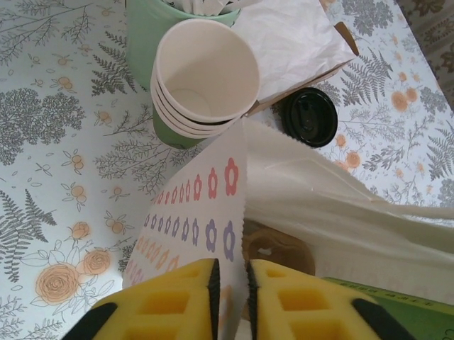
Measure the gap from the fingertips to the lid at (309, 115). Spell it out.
Three hundred seventy-one millimetres
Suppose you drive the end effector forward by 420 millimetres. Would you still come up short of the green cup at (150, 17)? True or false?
False
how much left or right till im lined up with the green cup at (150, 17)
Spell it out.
Left: seventy-one millimetres
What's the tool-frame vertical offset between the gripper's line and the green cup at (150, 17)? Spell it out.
Up: eighty-eight millimetres
